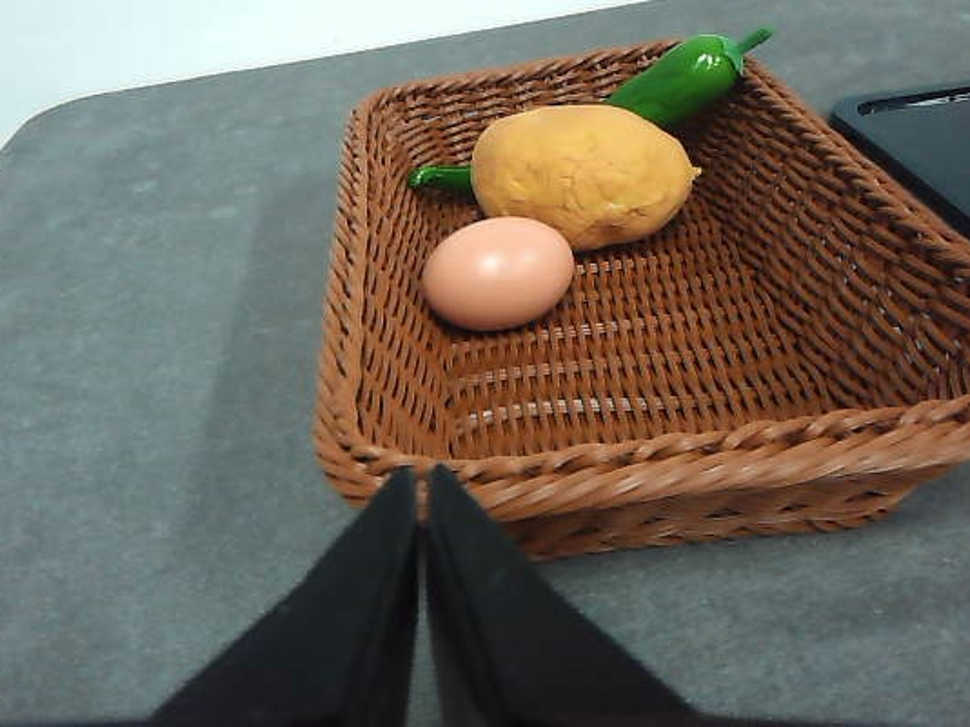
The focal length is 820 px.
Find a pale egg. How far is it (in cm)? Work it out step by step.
Position in the image: (498, 271)
Edge pixels: (422, 289), (573, 259)
Apparent size = √((573 - 422)² + (289 - 259)²) = 154 px
Real size ≈ 6.0 cm
Distance from the camera = focal length · real size / apparent size = 820 · 6.0 / 154 = 31.9 cm
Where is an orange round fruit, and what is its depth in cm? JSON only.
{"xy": [582, 173], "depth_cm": 33.4}
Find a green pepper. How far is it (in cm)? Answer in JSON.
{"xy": [678, 77], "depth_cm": 38.1}
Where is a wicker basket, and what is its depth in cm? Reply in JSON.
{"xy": [373, 400], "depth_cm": 24.4}
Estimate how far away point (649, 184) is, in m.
0.336
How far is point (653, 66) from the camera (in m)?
0.399
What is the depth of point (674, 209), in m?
0.352
